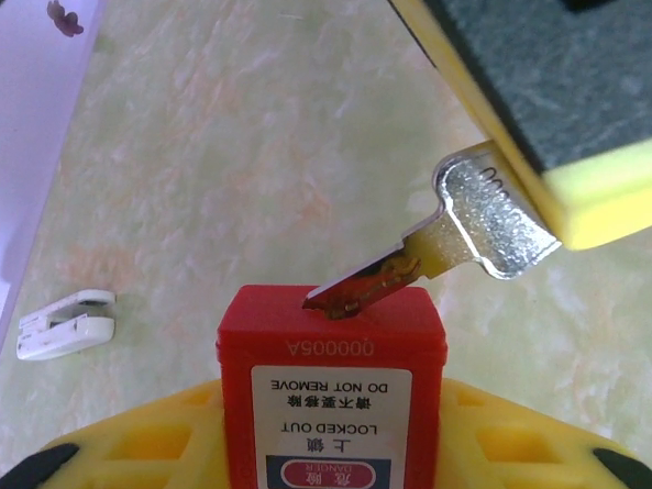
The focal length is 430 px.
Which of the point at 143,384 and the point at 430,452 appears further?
the point at 143,384

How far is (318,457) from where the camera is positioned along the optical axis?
0.077m

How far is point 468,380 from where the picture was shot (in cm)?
20.1

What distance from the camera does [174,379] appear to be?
30.0 centimetres

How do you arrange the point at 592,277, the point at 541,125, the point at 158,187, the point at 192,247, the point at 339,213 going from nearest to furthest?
the point at 541,125 → the point at 592,277 → the point at 339,213 → the point at 192,247 → the point at 158,187

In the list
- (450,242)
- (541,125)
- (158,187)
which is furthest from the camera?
(158,187)

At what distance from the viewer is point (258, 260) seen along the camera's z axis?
28.6 centimetres

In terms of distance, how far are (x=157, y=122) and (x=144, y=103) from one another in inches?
1.49

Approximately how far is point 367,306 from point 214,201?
267 mm

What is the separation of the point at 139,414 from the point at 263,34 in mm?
334

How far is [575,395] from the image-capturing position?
0.177m

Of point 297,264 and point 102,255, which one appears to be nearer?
point 297,264

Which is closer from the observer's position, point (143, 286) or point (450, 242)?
point (450, 242)

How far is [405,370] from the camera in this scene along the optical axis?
0.071m

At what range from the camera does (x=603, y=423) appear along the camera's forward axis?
17.1 centimetres

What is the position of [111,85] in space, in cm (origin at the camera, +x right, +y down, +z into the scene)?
(-22.8, -16.9, 45.4)

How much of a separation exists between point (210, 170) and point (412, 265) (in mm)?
287

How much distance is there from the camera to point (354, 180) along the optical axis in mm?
261

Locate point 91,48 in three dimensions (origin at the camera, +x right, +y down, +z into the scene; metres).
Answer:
(-0.277, -0.231, 0.503)

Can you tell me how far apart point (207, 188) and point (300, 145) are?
0.088 meters

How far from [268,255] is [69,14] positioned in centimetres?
45.9

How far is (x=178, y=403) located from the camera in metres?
0.077

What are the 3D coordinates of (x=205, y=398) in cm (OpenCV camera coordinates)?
(-2.2, 2.8, 8.0)
